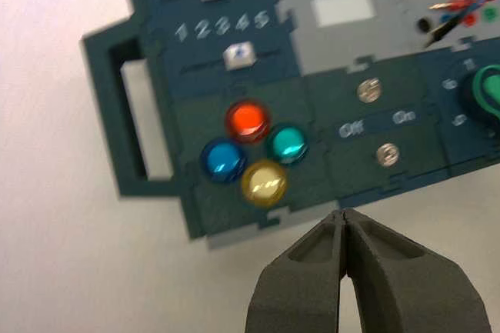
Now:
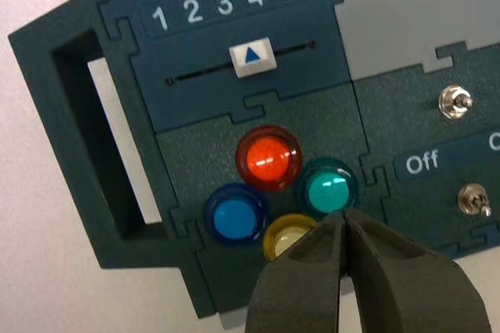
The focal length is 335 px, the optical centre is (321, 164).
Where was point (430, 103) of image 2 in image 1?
[354, 91]
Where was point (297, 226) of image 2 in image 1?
[266, 167]
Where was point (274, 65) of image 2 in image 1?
[253, 62]
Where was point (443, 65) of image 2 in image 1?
[360, 69]
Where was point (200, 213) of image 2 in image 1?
[197, 157]
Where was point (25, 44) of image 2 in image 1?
[93, 43]
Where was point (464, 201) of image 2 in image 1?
[382, 156]
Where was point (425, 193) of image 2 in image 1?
[354, 149]
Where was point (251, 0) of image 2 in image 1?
[240, 23]
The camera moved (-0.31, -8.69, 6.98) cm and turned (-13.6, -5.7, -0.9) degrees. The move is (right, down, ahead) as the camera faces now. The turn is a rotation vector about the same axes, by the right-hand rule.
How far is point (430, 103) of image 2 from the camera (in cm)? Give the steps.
Same point in image 1: (354, 91)
Lens distortion: small
Corrected for the turn = (354, 91) rotated by (13.6, 5.7, 0.9) degrees = (395, 0)
Parallax in y = 0 - 103 = -103 px
Pixels from centre = 0 - 164 = -164 px
Depth = (focal length * move down - pixels from centre * move ahead) / parallax = (335 * (-8.69) - (-164) * 6.98) / (-103) = (-2911.15 - (-1144.72)) / (-103) = -1766.43 / (-103) = 17.1 cm
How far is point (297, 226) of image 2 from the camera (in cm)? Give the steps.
Same point in image 1: (266, 167)
Lens distortion: small
Corrected for the turn = (266, 167) rotated by (13.6, 5.7, 0.9) degrees = (300, 86)
Parallax in y = 86 - 226 = -140 px
Pixels from centre = 86 - 164 = -78 px
Depth = (focal length * move down - pixels from centre * move ahead) / parallax = (335 * (-8.69) - (-78) * 6.98) / (-140) = (-2911.15 - (-544.44)) / (-140) = -2366.71 / (-140) = 16.9 cm
